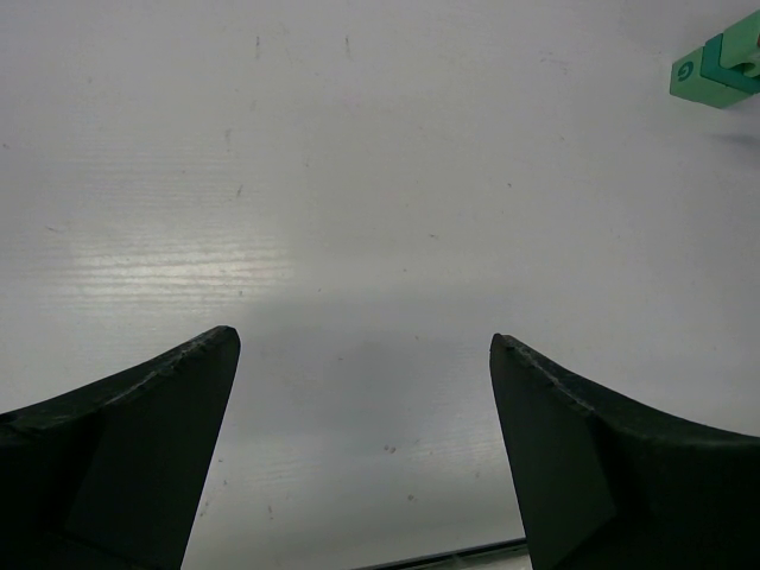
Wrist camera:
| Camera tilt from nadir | 15° |
